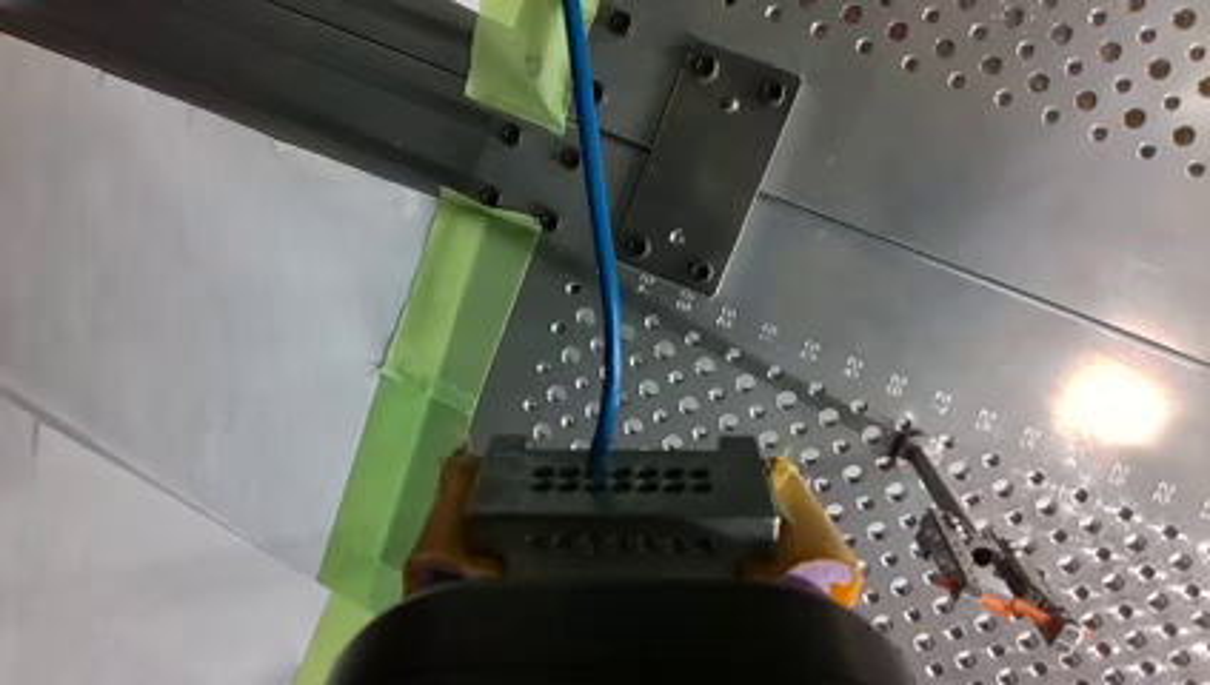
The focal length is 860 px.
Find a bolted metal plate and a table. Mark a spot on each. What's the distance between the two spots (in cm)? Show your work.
Bolted metal plate: at (706, 172), depth ≈ 37.6 cm
Table: at (1000, 141), depth ≈ 35.7 cm
Gap across the image ≈ 11.9 cm
Depth gap = 37.6 - 35.7 = 1.9 cm
Straight-line distance = √(gap across the image² + depth gap²) = √(11.9² + 1.9²) = 12.1 cm
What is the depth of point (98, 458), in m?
0.465
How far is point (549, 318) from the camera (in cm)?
40.3
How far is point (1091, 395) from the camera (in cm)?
36.8
